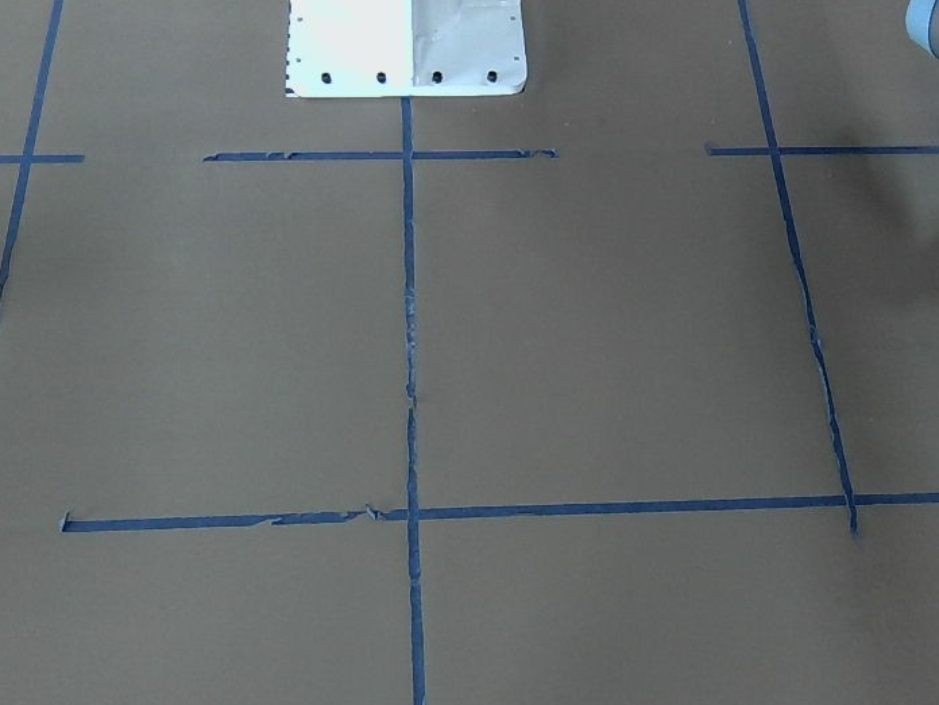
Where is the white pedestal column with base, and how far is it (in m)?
(382, 3), 0.995 m
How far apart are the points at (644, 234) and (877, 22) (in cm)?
43.7
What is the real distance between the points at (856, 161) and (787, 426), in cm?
33.7
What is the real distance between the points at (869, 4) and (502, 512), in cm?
78.4
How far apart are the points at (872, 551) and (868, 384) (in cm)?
17.1
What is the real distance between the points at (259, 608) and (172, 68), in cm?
61.2
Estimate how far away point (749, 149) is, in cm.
102.1
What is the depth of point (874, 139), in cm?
103.1
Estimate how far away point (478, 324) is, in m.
0.92
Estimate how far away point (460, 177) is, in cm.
98.5
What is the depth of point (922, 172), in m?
1.02
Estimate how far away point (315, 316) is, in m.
0.91
